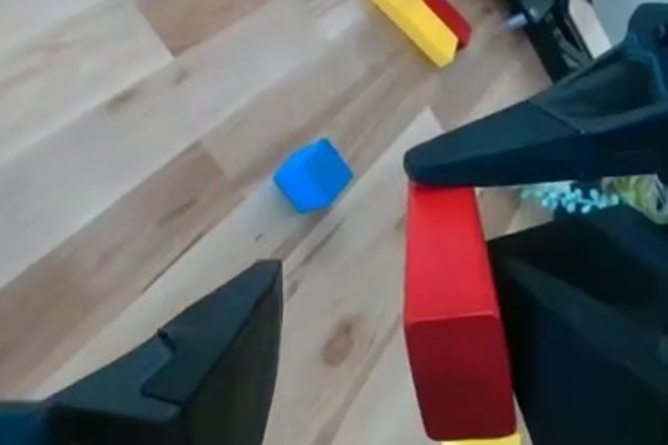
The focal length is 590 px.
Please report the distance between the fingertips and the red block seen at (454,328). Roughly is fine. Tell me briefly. About 2 centimetres straight-line.
